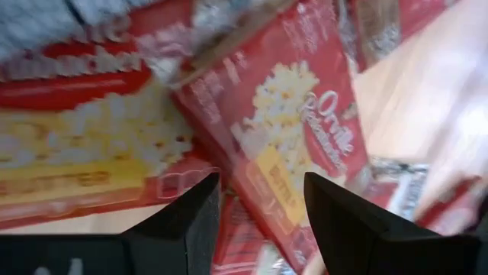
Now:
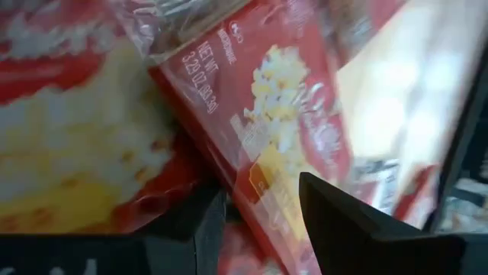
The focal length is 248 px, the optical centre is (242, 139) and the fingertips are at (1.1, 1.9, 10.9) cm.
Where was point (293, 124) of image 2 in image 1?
[296, 129]
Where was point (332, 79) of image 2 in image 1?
[349, 83]
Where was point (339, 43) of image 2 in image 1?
[363, 48]
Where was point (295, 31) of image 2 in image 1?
[305, 48]
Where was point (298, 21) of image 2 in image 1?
[310, 39]
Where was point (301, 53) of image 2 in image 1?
[311, 66]
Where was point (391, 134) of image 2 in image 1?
[424, 138]
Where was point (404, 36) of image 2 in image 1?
[454, 35]
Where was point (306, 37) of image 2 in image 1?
[318, 51]
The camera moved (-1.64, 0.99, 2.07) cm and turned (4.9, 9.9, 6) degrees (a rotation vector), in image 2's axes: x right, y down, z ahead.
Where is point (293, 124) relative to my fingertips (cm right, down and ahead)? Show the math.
In image 1: (296, 129)
Lens distortion: small
Without the rotation = (296, 129) rotated by (-4.9, -9.9, -6) degrees = (252, 147)
Parallax in x = 252 - 293 = -41 px
Pixels from centre = 252 - 242 = 10 px
Depth = (focal length × move right - pixels from centre × move ahead) / parallax = (248 × (-1.64) - 10 × 2.07) / (-41) = (-406.72 - 20.7) / (-41) = -427.42 / (-41) = 10.4 cm
Right of the camera = (x - centre x) × depth / focal length = (293 - 242) × 10.4 / 248 = 2.1 cm
Down from the camera = (y - centre y) × depth / focal length = (124 - 139) × 10.4 / 248 = -0.6 cm
From the fingertips = (right, down, depth) - fingertips = (2.1, -0.6, 10.4) - (1.1, 1.9, 10.9) = (1.0, -2.5, -0.5) cm
If I closed now, would that point be between the fingertips? no
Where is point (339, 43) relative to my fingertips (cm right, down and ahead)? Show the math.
In image 1: (363, 48)
Lens distortion: small
Without the rotation = (363, 48) rotated by (-4.9, -9.9, -6) degrees = (303, 67)
Parallax in x = 303 - 339 = -36 px
Pixels from centre = 303 - 242 = 61 px
Depth = (focal length × move right - pixels from centre × move ahead) / parallax = (248 × (-1.64) - 61 × 2.07) / (-36) = (-406.72 - 126.27) / (-36) = -532.99 / (-36) = 14.8 cm
Right of the camera = (x - centre x) × depth / focal length = (339 - 242) × 14.8 / 248 = 5.8 cm
Down from the camera = (y - centre y) × depth / focal length = (43 - 139) × 14.8 / 248 = -5.7 cm
From the fingertips = (right, down, depth) - fingertips = (5.8, -5.7, 14.8) - (1.1, 1.9, 10.9) = (4.7, -7.6, 3.9) cm
If I closed now, would that point be between the fingertips? no
